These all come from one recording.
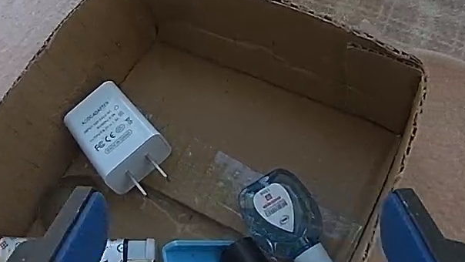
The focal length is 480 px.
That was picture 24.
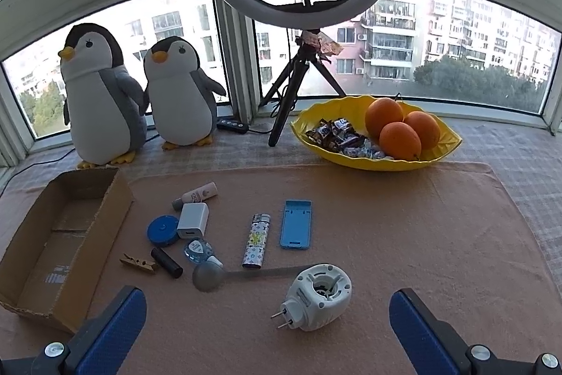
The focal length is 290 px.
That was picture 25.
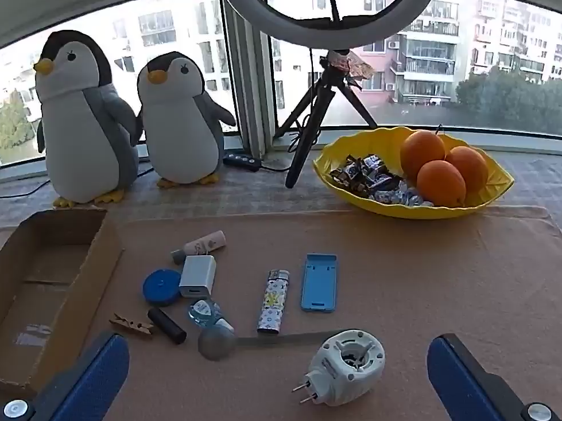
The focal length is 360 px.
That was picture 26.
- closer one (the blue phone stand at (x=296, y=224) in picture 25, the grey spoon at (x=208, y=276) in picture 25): grey spoon
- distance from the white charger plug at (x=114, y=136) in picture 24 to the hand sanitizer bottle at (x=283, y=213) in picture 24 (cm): 8.8
